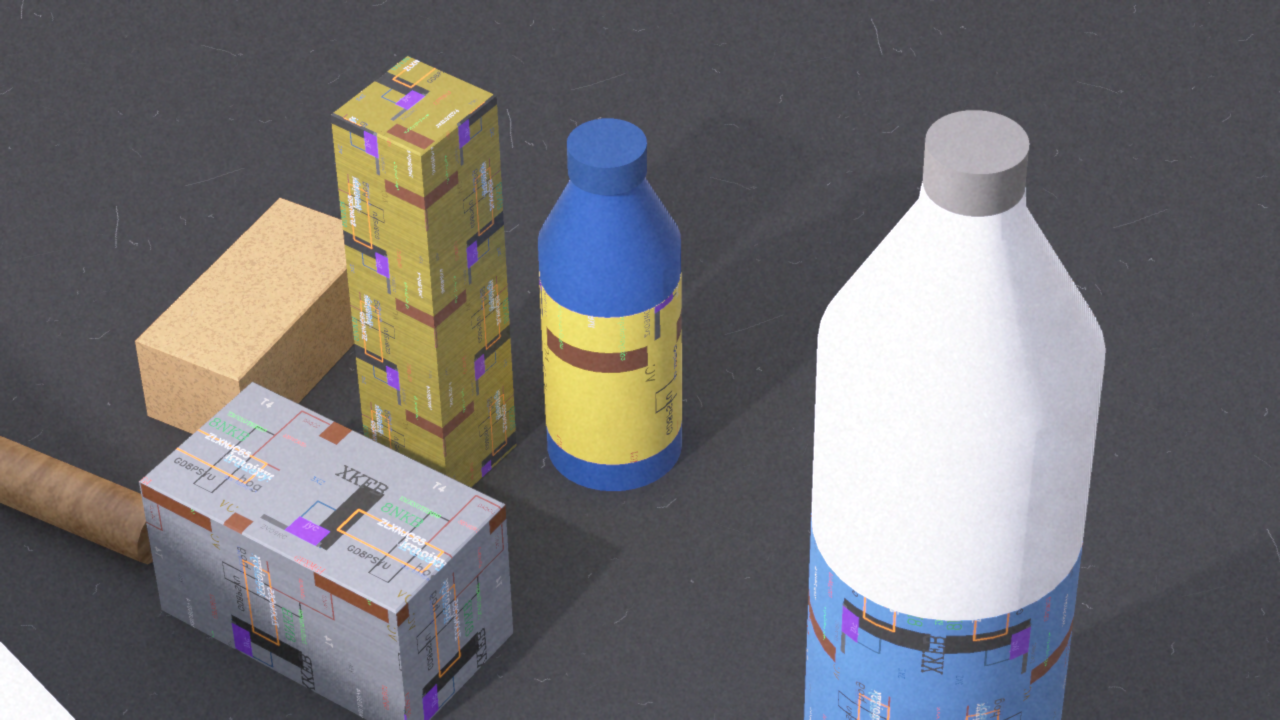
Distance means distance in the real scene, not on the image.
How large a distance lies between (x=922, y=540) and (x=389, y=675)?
252 millimetres

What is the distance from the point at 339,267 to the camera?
1243 millimetres

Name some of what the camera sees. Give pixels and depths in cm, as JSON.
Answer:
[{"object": "bottle", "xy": [952, 453], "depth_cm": 89.2}]

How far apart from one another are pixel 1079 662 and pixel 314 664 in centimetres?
28.8

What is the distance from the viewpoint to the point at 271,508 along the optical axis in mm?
1099

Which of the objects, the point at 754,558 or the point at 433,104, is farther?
the point at 754,558

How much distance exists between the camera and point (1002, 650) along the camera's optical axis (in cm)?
95.4

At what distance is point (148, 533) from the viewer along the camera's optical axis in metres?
1.130

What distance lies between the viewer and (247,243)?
4.119ft

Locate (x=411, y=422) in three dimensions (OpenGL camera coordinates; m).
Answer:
(-0.090, -0.025, -1.179)

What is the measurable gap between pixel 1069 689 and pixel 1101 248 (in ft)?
0.851

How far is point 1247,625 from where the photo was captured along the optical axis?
1.146 metres

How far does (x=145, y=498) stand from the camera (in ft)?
3.663

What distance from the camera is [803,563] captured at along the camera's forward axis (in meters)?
1.174

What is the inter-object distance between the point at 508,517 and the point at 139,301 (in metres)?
0.212

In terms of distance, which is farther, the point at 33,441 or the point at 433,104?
the point at 33,441

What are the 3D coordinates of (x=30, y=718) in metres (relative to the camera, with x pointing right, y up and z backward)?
(-0.145, -0.085, -0.713)
